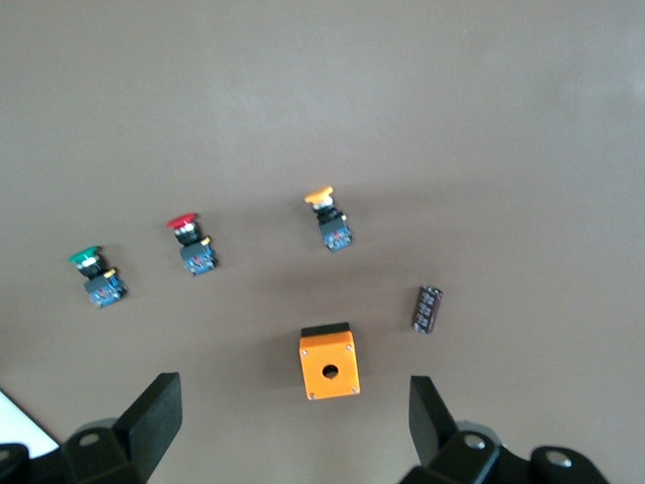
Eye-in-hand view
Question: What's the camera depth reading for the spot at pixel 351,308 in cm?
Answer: 56.4 cm

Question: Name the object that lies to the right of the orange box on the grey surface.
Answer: A small dark cylinder with pale markings lies to the right of the orange box.

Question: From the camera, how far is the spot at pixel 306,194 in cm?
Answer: 52.3 cm

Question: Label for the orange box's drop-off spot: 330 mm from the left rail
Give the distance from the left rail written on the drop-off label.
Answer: The label gives 330 mm from the left rail.

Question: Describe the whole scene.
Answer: A plain grey surface fills most of the view, with three push-button switches capped in green, red and yellow spread across it. An orange box with a black end and a round hole sits nearer the gripper, with a small dark cylinder to its right. Two black gripper fingers reach in from the bottom edge, and a bright white patch shows at the lower left.

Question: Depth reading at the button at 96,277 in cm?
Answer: 51.4 cm

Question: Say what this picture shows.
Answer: It shows a robot gripper's view of a grey surface with three push-button switches, an orange box with a hole and a small dark cylinder on it.

